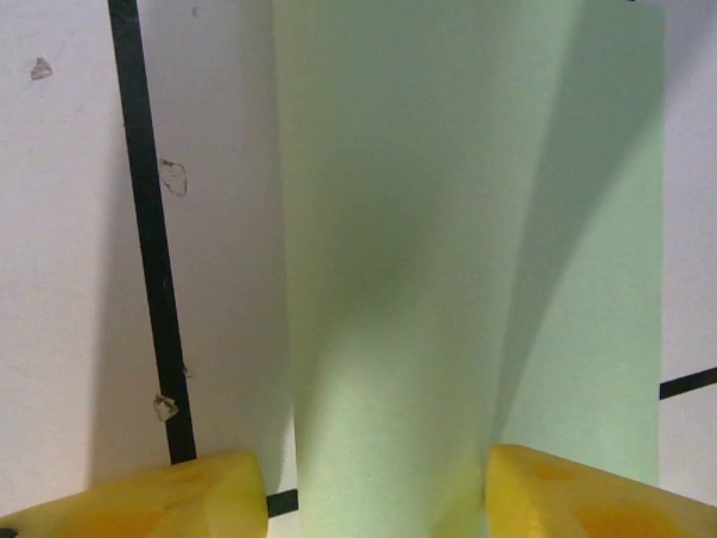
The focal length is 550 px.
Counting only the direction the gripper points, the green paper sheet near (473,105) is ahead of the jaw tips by 3.3 centimeters.
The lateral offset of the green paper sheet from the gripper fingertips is 1.9 centimeters right.
